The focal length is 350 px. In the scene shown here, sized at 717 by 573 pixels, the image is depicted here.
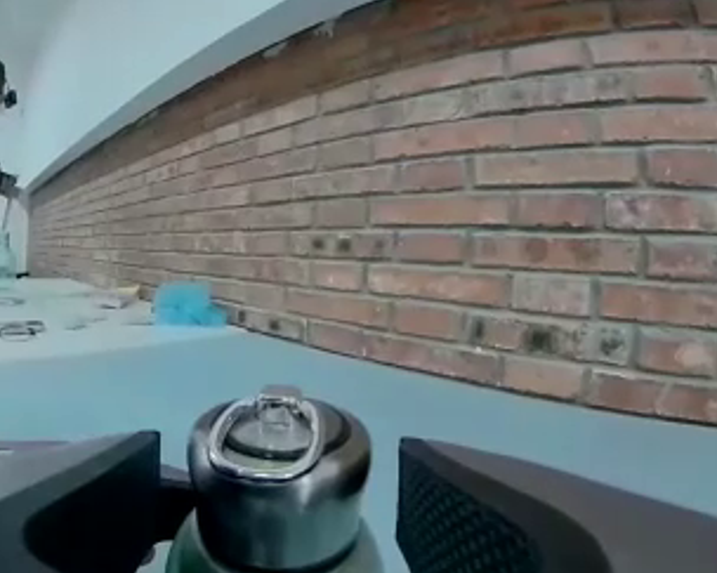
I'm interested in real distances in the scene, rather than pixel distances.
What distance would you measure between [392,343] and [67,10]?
295.0cm

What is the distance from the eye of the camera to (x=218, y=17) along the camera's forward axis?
2.023 ft

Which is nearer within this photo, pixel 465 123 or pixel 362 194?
pixel 465 123

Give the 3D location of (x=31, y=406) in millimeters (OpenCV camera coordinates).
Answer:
(-335, 132, 266)

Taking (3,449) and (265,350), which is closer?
(3,449)

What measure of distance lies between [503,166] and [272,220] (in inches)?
17.89

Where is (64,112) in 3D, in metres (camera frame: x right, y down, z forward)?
(-1.429, -0.894, 1.284)

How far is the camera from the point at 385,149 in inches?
23.08

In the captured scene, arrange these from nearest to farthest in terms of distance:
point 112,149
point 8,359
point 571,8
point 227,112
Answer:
point 8,359 < point 571,8 < point 227,112 < point 112,149

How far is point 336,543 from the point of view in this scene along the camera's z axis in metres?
0.07

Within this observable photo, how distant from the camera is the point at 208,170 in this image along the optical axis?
839 millimetres

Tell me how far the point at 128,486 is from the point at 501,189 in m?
0.54

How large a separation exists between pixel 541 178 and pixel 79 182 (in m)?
2.02

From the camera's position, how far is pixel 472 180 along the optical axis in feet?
1.69

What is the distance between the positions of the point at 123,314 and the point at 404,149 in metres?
0.73

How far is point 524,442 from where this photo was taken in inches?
14.01

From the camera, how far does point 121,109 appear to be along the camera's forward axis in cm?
91.0

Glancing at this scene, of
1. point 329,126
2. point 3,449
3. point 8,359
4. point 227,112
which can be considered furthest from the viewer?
point 227,112

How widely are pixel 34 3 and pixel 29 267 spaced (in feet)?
7.82

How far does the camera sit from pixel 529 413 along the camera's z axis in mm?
429

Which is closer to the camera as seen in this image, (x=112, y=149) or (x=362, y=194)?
(x=362, y=194)

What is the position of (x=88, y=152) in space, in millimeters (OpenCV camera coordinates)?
(-1260, -654, 1319)

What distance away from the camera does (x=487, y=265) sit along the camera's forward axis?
511 mm
